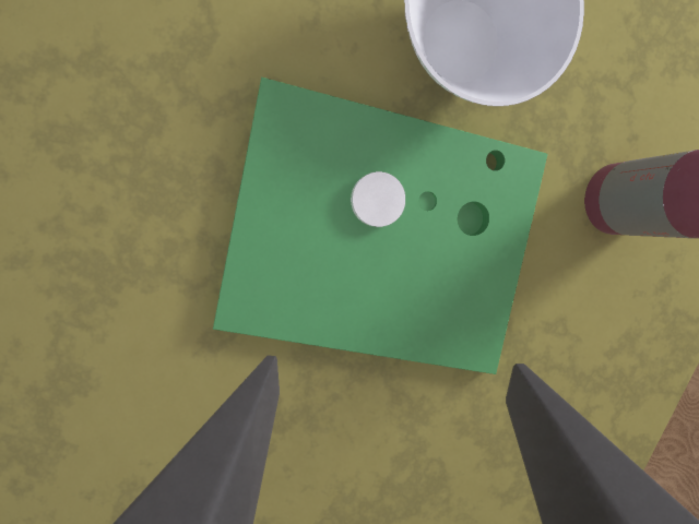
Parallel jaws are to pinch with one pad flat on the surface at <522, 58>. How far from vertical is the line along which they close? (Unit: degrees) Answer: about 61 deg
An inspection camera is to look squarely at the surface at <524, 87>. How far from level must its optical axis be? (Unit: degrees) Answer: about 23 deg
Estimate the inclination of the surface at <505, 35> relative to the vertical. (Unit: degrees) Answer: about 31 deg
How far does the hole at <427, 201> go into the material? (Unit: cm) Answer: about 0.3 centimetres
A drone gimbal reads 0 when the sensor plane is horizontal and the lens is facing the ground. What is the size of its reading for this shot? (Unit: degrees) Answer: about 11 deg
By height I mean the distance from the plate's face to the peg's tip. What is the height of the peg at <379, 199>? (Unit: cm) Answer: about 0.8 centimetres
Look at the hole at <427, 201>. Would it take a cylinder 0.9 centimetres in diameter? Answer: yes
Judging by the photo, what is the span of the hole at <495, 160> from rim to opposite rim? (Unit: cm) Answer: about 1.4 centimetres
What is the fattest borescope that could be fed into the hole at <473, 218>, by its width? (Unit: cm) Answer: about 2.3 centimetres
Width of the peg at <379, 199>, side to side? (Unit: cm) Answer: about 3.4 centimetres
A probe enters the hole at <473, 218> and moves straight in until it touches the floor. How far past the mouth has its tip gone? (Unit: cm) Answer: about 1.0 centimetres
